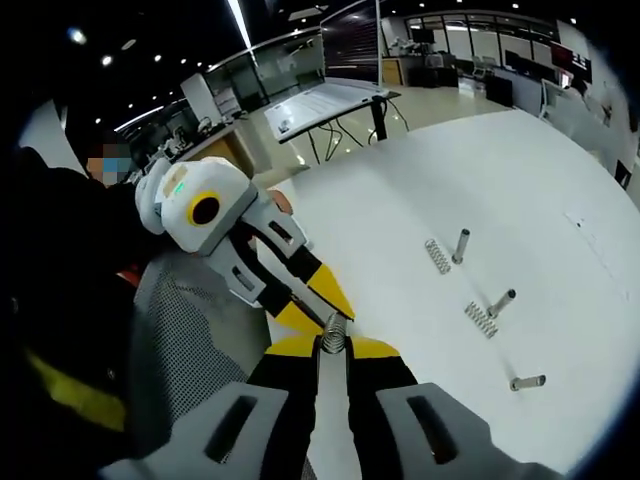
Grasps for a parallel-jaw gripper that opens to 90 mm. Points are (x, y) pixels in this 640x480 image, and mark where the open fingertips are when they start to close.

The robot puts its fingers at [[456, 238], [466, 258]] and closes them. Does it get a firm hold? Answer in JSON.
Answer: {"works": true}

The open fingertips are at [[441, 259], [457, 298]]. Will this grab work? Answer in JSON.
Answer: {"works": false, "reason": "misses"}

